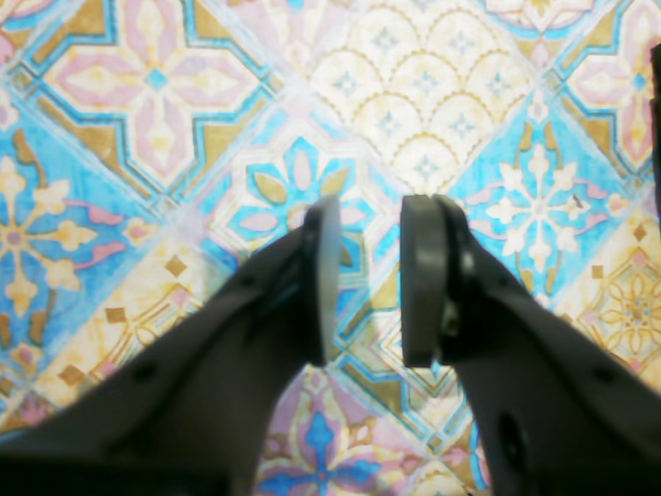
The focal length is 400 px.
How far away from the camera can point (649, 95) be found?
0.652 feet

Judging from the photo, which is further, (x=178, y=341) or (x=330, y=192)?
(x=330, y=192)

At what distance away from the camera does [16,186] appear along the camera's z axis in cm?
18.9

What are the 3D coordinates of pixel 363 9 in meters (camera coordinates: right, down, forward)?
(0.016, -0.113, 0.189)

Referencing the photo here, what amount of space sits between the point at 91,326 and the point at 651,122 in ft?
0.995

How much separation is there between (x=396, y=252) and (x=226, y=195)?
86 mm

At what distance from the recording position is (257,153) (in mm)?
192

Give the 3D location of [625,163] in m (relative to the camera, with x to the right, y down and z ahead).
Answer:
(0.164, -0.047, 0.202)

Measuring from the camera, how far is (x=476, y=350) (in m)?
0.087

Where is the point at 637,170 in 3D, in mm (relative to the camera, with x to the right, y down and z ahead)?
(172, -44, 203)

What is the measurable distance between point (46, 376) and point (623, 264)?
29.6cm

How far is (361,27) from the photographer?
19.0cm

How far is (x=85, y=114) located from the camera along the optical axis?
0.187 metres

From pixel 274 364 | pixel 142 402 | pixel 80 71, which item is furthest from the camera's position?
pixel 80 71

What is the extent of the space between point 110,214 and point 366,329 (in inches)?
5.06

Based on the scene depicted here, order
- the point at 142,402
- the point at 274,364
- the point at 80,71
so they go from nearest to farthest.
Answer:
the point at 142,402
the point at 274,364
the point at 80,71

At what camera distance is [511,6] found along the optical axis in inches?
7.54

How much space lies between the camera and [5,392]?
0.645 feet

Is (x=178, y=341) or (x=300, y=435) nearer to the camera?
(x=178, y=341)

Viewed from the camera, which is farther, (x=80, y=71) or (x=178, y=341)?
(x=80, y=71)

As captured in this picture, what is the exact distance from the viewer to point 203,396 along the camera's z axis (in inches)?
2.62

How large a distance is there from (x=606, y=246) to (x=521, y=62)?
0.111 m

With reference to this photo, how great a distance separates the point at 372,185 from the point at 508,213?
75mm
